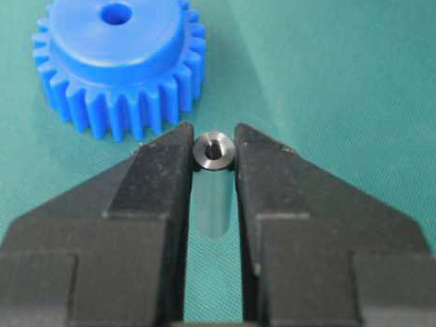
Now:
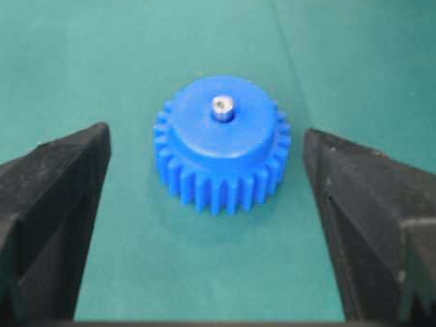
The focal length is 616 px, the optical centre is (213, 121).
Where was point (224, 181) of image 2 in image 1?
[121, 98]
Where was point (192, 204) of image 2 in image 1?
[89, 130]
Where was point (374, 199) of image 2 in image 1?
on the gripper
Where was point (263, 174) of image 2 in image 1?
[172, 87]
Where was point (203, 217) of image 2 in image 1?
[103, 145]
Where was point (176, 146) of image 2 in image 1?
[59, 58]
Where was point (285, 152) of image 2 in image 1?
[199, 57]
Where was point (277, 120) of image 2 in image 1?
[187, 20]
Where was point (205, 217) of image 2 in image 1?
[106, 145]
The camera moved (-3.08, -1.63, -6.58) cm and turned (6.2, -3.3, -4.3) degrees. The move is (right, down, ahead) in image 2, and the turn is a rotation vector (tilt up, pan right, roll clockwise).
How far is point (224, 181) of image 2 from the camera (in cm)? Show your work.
Same point in image 1: (121, 98)
Lens distortion: small
Without the rotation = (121, 98) rotated by (-6.2, 3.3, 4.3) degrees = (156, 159)
Parallax in x = 156 - 224 = -68 px
Pixels from centre = 156 - 213 = -57 px
Depth = (focal length * move right - pixels from centre * move ahead) / parallax = (616 * (-3.08) - (-57) * (-6.58)) / (-68) = (-1897.28 - 375.06) / (-68) = -2272.34 / (-68) = 33.4 cm
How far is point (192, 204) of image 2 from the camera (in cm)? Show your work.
Same point in image 1: (89, 130)
Lens distortion: small
Without the rotation = (89, 130) rotated by (-6.2, 3.3, 4.3) degrees = (122, 189)
Parallax in x = 122 - 192 = -70 px
Pixels from centre = 122 - 213 = -91 px
Depth = (focal length * move right - pixels from centre * move ahead) / parallax = (616 * (-3.08) - (-91) * (-6.58)) / (-70) = (-1897.28 - 598.78) / (-70) = -2496.06 / (-70) = 35.7 cm
